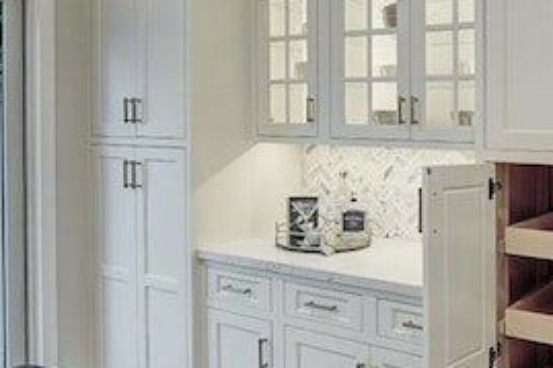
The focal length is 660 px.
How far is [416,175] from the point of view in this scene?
10.3 ft

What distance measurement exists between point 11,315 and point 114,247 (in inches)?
23.2

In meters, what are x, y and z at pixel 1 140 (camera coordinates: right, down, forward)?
(-1.28, -0.19, 3.59)

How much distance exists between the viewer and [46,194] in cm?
358

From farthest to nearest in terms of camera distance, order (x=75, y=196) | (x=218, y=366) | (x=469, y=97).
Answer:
(x=75, y=196)
(x=218, y=366)
(x=469, y=97)

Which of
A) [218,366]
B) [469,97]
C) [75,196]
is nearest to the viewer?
[469,97]

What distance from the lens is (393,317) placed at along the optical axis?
8.04ft

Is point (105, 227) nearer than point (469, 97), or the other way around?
point (469, 97)

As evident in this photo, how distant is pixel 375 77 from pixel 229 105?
789mm

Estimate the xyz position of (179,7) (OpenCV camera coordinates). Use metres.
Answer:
(-0.40, -0.79, 3.24)

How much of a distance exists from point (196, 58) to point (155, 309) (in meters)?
1.21

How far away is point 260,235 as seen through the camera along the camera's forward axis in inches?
137

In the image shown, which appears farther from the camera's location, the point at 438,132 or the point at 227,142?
the point at 227,142

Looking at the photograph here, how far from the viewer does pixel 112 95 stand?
3603mm

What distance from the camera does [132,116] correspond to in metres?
3.47

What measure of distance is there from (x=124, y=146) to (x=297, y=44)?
101cm

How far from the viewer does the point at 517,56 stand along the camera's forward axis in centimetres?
206

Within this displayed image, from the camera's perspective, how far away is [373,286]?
2.51m

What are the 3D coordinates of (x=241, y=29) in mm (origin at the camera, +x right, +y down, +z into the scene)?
(-141, -743, 3407)

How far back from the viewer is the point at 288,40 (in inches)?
129

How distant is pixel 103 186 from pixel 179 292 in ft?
2.52

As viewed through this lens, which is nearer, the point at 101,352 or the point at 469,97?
the point at 469,97

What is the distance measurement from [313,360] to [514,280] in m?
0.93
